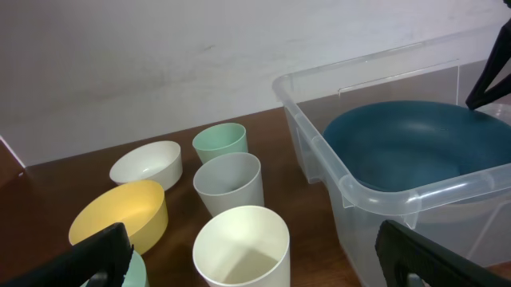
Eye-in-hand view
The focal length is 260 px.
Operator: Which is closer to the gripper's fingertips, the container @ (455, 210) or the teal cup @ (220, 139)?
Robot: the container
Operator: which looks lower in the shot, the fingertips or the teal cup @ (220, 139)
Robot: the fingertips
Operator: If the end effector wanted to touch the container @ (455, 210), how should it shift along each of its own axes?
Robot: right: 4.9 inches, down: 1.4 inches, forward: 2.2 inches
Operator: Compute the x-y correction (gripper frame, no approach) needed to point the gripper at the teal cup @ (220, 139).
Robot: left: 2.2 inches, down: 3.8 inches
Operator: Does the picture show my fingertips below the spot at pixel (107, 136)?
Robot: yes
